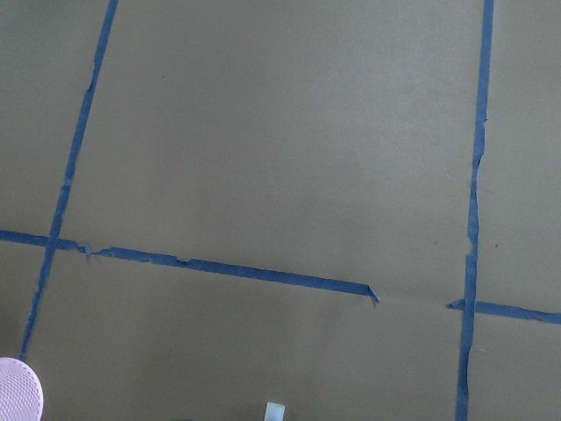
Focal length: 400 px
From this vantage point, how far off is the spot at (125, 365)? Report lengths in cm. 37
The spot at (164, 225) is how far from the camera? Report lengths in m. 0.39
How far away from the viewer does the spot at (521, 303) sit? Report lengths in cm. 36
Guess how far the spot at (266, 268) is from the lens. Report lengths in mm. 377
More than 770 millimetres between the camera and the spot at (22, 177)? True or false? False.
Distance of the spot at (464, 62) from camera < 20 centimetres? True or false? False.
